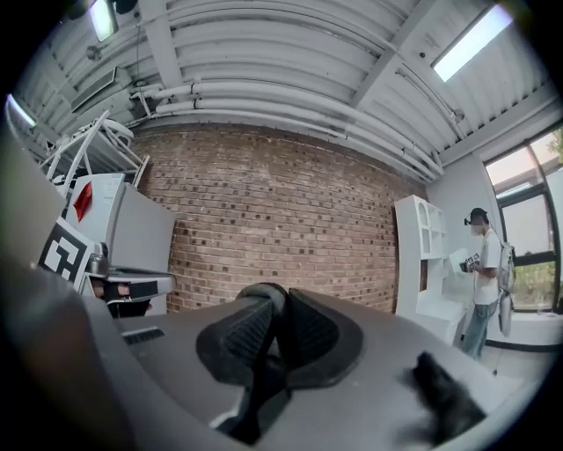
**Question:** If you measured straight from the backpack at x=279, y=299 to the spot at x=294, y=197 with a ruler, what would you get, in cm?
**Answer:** Approximately 105cm

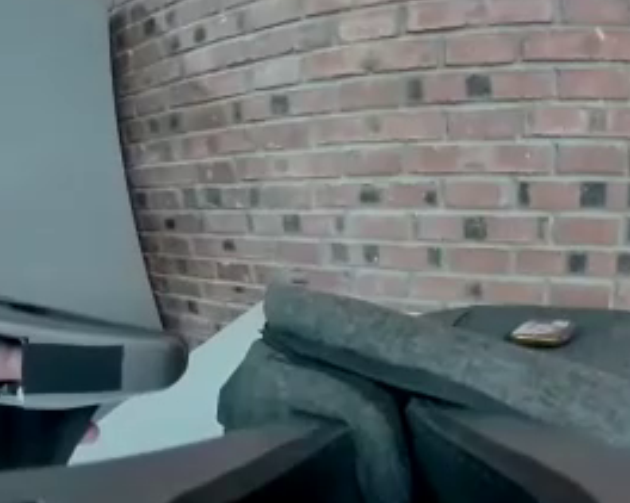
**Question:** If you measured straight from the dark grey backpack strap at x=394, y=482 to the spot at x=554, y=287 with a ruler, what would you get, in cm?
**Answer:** Approximately 58cm

